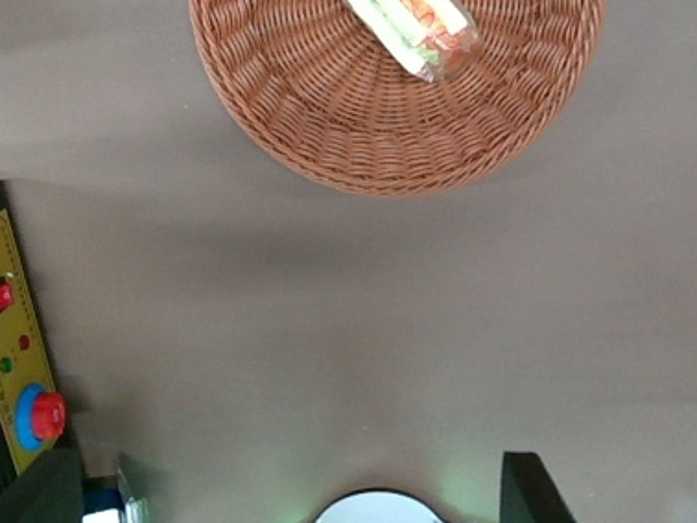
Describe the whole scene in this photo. A round reddish-brown wicker basket sits on a plain grey surface at the top of the view, holding what looks like a wrapped sandwich. At the left edge is part of a yellow panel with a red button on a blue base and smaller red and green spots. Dark gripper parts and the top of a round white object show along the bottom edge.
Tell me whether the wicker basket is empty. No, there is a wrapped item in it.
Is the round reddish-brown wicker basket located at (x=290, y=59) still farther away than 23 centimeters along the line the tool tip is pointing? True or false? True.
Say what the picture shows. It shows a grey surface with a wicker basket holding a wrapped, sandwich-like item, a yellow panel with a red button at the left, and dark gripper parts at the bottom.
